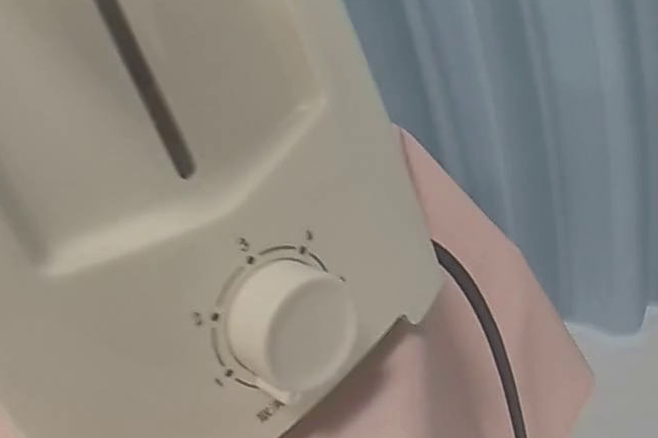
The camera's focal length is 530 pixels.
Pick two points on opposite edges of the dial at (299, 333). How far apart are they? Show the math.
Real span ≈ 3.4 cm
Edge pixels: (240, 274), (342, 376)
Apparent span = √((342 − 240)² + (376 − 274)²) = 144 px
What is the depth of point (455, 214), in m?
0.314
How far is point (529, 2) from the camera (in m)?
0.753
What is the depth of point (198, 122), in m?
0.112
